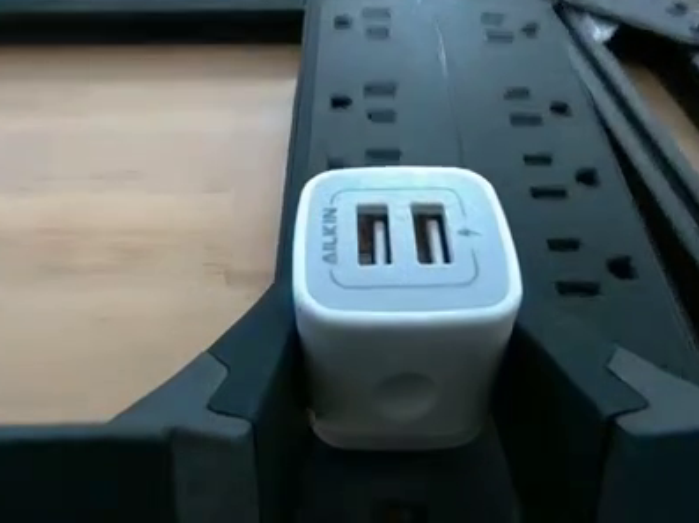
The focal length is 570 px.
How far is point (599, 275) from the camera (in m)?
0.134
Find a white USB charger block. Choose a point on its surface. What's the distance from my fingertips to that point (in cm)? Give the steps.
Where the fingertips would meet: at (399, 304), depth ≈ 10.9 cm
White USB charger block: at (407, 287), depth ≈ 8.0 cm
Forward = object depth - fingertip depth = 8.0 - 10.9 = -2.9 cm
Right of the fingertips ≈ -0.2 cm
Down from the fingertips ≈ -0.7 cm
Total distance = √(forward² + right² + down²) = √((-2.9)² + (-0.2)² + (-0.7)²) = 3.0 cm
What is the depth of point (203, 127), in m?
0.232
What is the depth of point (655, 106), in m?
0.244
